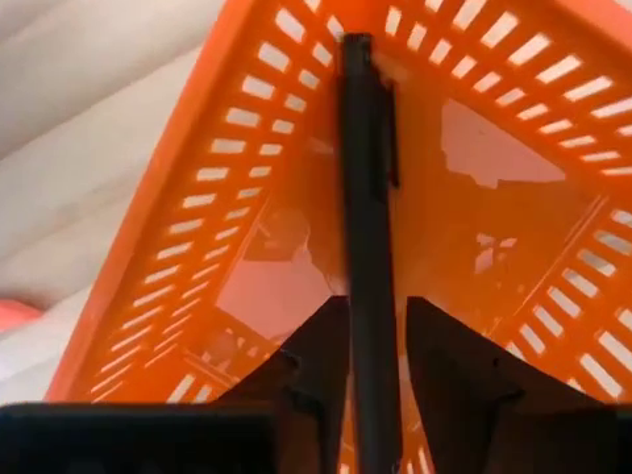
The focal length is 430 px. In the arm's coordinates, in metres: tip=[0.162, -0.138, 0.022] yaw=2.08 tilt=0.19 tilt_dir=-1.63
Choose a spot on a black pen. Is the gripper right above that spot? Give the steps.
Black pen: pixel (365, 225)
Spot straight below the gripper: (385, 293)
Gap right in the image ~ -0.005 m
Gap up in the image ~ 0.019 m
Image right, in the arm's axes = (cos(yaw), sin(yaw)) = (cos(2.08), sin(2.08)) = (-0.487, 0.873)
Image up, in the arm's axes = (-sin(yaw), cos(yaw)) = (-0.873, -0.487)
Move = gap right * image right + gap up * image up = -0.005 * (-0.487, 0.873) + 0.019 * (-0.873, -0.487) = (-0.014, -0.014) m
New position = tip + move = (0.162, -0.138) + (-0.014, -0.014) = (0.148, -0.152) m
Length of the move = sqrt((-0.014)**2 + (-0.014)**2) = 0.01980 m
Lined up (within 0.02 m)? 0.01980 < 0.02, so yes
